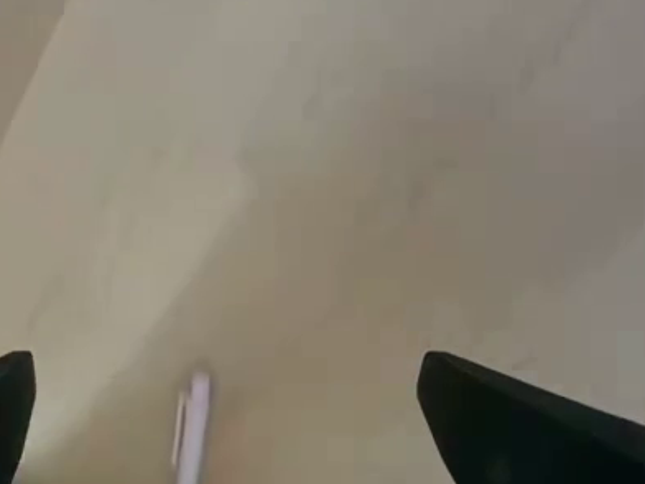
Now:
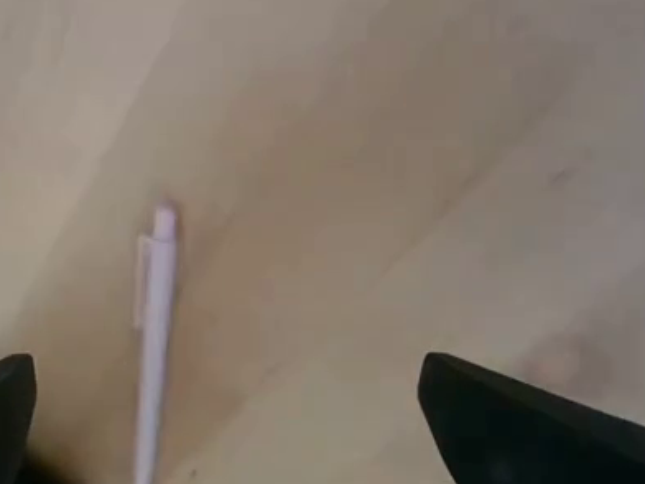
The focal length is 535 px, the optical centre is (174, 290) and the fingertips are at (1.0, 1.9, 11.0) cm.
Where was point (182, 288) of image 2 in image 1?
[212, 439]
